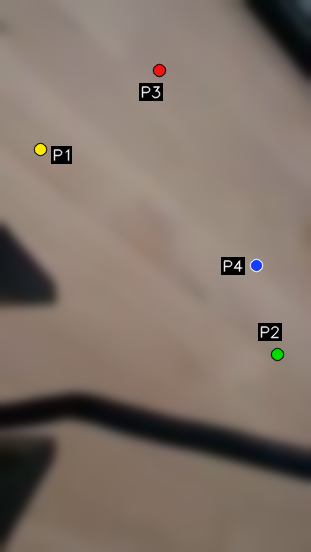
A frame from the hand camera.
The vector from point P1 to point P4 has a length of 5.8in.
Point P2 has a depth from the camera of 13.4in.
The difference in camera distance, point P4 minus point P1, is 3.4in.
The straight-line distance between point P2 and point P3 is 6.8in.
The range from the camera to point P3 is 12.8in.
